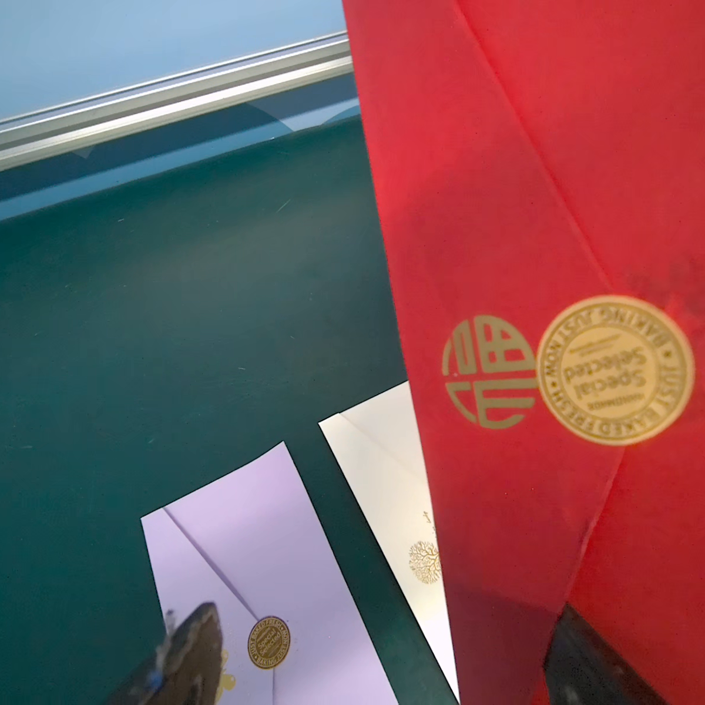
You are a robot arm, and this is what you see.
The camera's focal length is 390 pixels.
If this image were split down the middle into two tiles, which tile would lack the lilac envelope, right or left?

Right

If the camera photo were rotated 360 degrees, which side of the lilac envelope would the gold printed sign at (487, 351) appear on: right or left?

Right

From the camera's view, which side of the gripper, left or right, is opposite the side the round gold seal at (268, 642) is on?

Right

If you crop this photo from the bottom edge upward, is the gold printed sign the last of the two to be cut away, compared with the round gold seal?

Yes

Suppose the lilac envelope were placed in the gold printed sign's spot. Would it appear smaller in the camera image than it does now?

No

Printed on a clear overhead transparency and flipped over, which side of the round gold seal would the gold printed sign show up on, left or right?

Left

